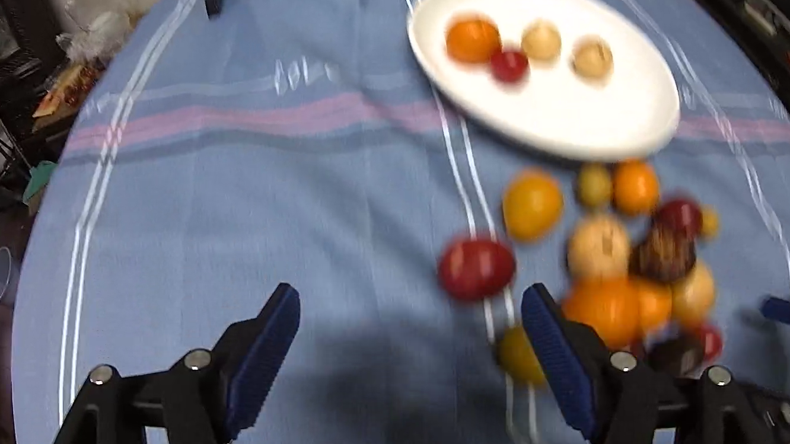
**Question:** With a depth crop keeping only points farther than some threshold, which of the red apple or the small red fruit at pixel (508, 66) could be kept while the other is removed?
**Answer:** the small red fruit

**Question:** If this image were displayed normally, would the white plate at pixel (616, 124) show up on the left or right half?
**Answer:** right

